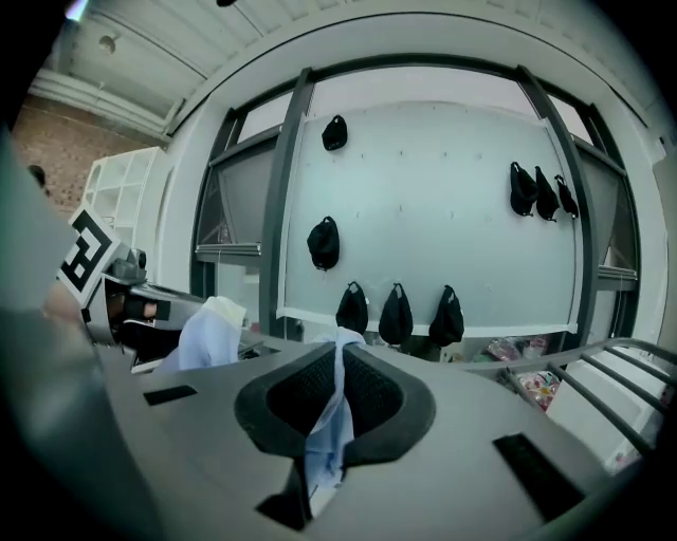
### How far is the surface at [382, 223] from me, looking through this camera? Give it in inches.
Around 27.2in.

### Okay, how far behind the surface at [464, 311] does the surface at [207, 173] sit? Give it in inches.
19.9in farther.

### Can you estimate how far the surface at [207, 173] is from the surface at [464, 311]? Give it in inches.
Just about 80.1in.

### How far off is the surface at [275, 170] from whoever took this picture? Give it in inches.
It's 30.3in away.

### Measure how far the surface at [231, 179] and the surface at [275, 170] are from each other. Give it in inches.
Roughly 27.9in.

